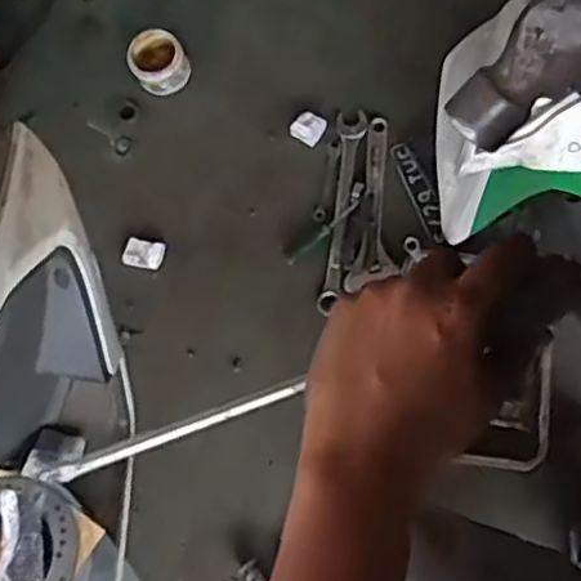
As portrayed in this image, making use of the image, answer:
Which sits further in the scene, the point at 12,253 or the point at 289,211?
the point at 289,211

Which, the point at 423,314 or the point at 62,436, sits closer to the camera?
the point at 423,314

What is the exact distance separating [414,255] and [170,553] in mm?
635

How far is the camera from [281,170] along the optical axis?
1.50 metres

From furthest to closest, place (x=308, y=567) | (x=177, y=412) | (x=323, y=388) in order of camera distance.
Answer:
(x=177, y=412) → (x=323, y=388) → (x=308, y=567)

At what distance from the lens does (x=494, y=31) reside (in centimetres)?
143.9

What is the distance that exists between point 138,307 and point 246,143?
1.207 feet

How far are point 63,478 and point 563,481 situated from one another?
2.561 ft

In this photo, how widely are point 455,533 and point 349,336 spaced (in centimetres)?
44.9

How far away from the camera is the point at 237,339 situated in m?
1.45

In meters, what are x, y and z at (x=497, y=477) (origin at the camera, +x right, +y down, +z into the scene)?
(0.339, 0.301, 1.317)

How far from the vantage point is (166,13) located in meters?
1.58

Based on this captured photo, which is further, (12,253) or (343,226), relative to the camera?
(343,226)

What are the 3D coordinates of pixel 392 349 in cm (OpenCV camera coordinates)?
(4.6, 2.6, 36.1)

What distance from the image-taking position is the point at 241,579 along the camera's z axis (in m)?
1.36

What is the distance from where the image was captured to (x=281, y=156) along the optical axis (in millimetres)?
1505

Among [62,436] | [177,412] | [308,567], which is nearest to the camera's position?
[308,567]

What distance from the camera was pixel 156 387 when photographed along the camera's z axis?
56.90 inches

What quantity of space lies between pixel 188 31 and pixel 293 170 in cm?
37.4

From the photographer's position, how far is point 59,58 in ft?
5.20

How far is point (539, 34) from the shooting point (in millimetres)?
356

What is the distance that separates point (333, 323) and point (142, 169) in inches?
47.88

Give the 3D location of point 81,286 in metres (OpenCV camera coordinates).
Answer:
(-0.215, -0.006, 0.846)
